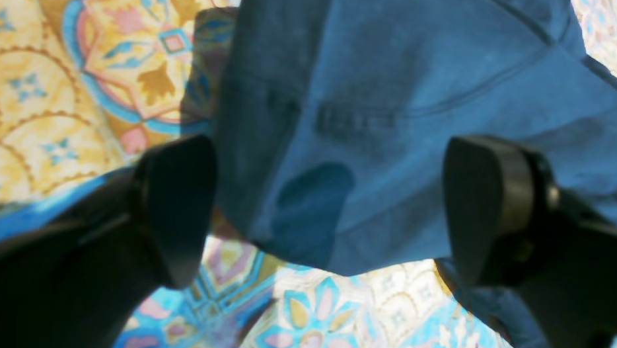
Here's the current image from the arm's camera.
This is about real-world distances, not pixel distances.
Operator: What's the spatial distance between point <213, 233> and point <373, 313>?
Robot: 11.2 cm.
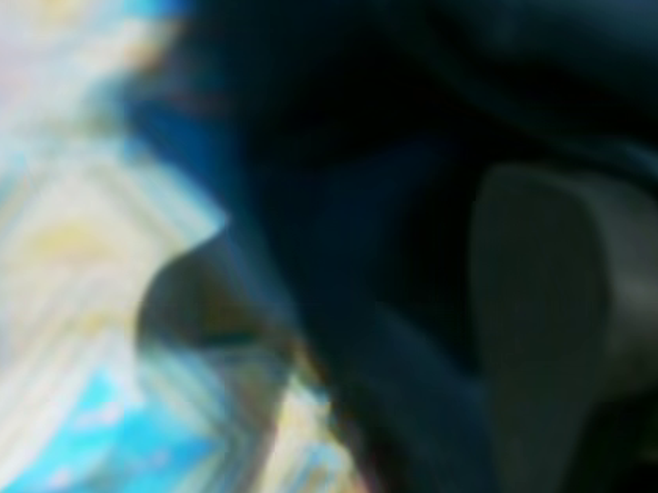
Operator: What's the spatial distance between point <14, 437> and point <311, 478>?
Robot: 5.9 cm.
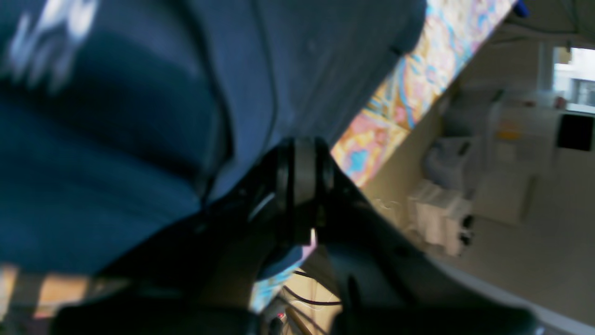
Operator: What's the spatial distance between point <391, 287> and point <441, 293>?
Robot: 1.0 cm.
